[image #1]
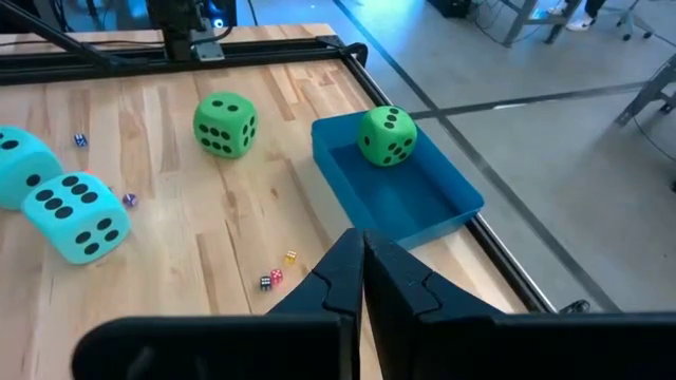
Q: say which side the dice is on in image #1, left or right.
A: left
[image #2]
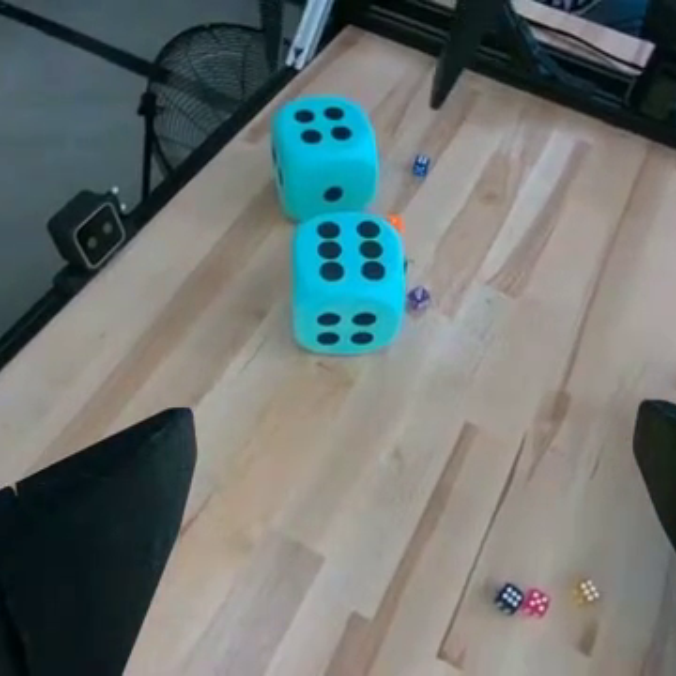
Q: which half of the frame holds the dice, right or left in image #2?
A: right
